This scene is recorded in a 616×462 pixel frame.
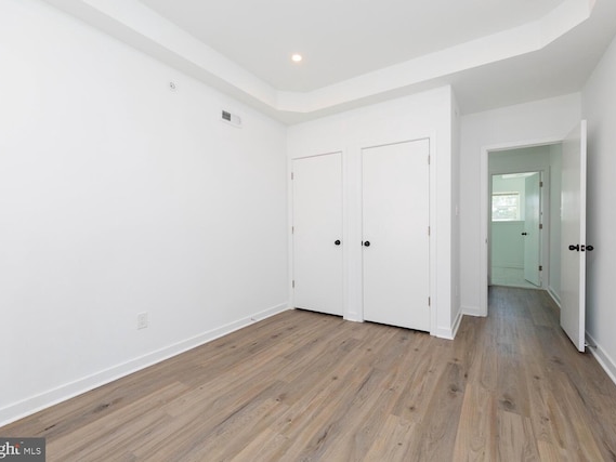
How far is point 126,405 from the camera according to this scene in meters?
1.88

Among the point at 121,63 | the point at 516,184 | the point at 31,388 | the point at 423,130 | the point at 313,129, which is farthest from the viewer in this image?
the point at 516,184

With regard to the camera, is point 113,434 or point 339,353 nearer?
point 113,434

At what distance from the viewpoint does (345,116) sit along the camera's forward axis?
344cm

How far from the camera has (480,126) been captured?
3.52 m

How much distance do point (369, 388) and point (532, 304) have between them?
3.35m

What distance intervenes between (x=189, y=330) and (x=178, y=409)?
949mm

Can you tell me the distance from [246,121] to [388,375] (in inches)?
114

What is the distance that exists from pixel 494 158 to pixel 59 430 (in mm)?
6199

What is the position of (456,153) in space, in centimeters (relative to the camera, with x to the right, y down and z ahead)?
(169, -89, 322)

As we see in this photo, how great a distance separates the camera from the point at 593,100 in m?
2.55

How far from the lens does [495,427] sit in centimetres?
157

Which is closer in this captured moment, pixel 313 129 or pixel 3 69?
pixel 3 69

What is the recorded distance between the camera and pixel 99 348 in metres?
2.11

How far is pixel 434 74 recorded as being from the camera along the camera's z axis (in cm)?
266

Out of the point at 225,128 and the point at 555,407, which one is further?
the point at 225,128

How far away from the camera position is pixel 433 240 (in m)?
2.91

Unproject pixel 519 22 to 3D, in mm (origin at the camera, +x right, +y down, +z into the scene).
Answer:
(1692, -1670, 2246)

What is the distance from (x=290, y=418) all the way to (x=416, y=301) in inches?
73.0

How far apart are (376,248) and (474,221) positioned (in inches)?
54.6

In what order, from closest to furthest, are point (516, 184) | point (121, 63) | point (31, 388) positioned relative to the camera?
point (31, 388)
point (121, 63)
point (516, 184)

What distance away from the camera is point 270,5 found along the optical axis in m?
2.14

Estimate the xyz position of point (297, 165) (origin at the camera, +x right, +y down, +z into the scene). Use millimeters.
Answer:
(-137, -880, 3851)
